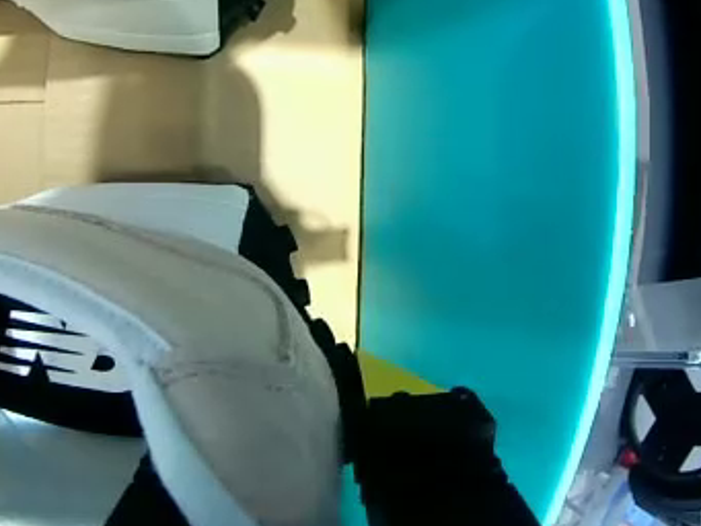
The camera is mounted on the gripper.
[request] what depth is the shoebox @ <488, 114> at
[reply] 4.5 inches
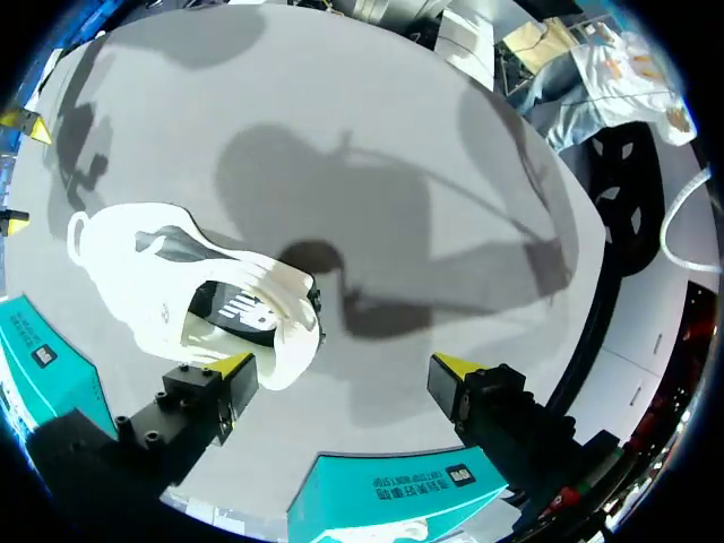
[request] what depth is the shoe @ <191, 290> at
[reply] 5.0 inches
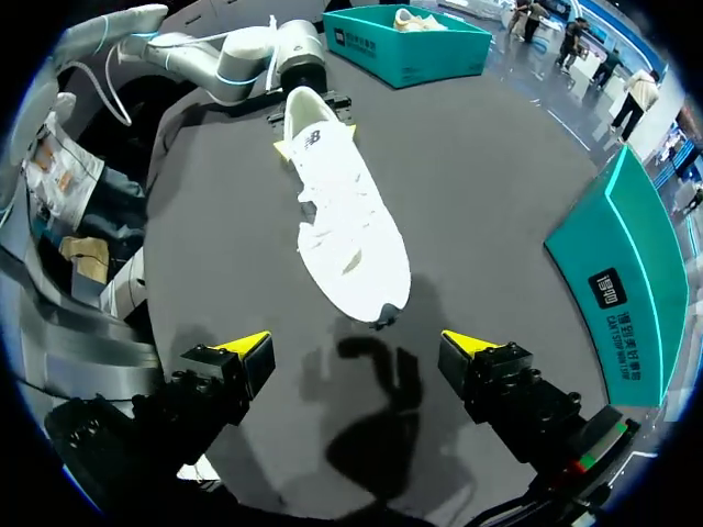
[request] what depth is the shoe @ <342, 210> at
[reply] 8.6 inches
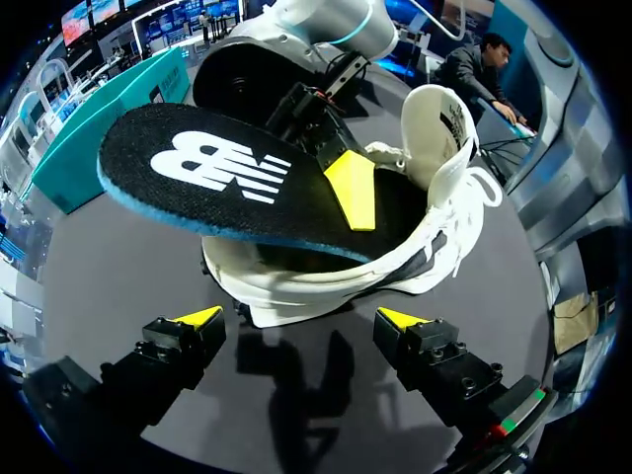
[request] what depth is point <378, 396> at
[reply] 5.7 inches
